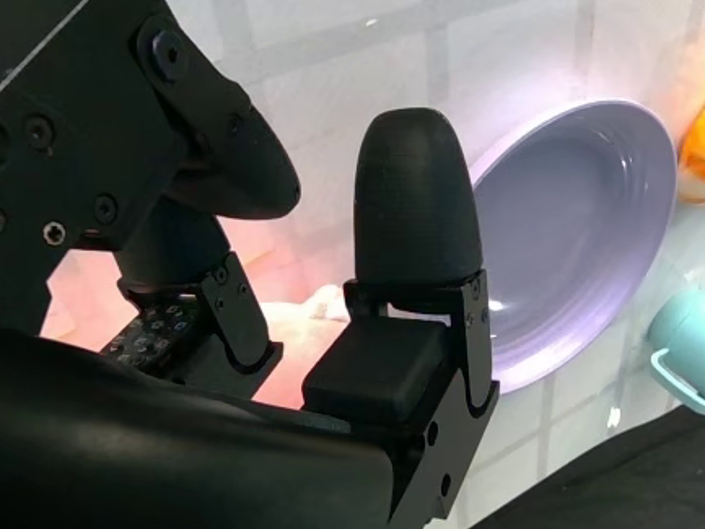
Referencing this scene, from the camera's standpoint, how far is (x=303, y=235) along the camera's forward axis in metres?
0.30

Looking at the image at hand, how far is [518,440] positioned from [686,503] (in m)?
0.52

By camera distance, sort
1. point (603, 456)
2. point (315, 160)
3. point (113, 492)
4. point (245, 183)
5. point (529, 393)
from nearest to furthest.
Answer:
1. point (113, 492)
2. point (245, 183)
3. point (315, 160)
4. point (529, 393)
5. point (603, 456)

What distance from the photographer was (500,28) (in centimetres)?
29.7

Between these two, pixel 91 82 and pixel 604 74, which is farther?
pixel 604 74

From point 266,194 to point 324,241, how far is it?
191 mm

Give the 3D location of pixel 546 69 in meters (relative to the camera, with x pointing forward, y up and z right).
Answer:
(0.322, 0.098, 0.098)

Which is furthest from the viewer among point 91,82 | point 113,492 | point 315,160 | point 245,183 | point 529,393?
point 529,393

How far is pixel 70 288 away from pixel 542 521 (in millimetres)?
757

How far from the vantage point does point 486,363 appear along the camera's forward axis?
142 mm

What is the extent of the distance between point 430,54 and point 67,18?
229mm

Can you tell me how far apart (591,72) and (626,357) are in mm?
276

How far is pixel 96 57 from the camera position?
0.265 feet

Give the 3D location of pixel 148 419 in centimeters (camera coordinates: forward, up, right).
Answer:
(6.2, -1.5, -1.9)

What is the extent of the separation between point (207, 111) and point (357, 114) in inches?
7.60

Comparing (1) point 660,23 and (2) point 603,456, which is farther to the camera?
(2) point 603,456

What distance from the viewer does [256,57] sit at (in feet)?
0.82

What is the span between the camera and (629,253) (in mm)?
405

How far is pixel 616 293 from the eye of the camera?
415 mm

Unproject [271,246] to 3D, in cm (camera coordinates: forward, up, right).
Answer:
(29.7, 0.8, -3.6)

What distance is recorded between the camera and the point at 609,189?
0.38 meters

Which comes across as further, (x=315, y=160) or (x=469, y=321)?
(x=315, y=160)

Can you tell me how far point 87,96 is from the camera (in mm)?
79
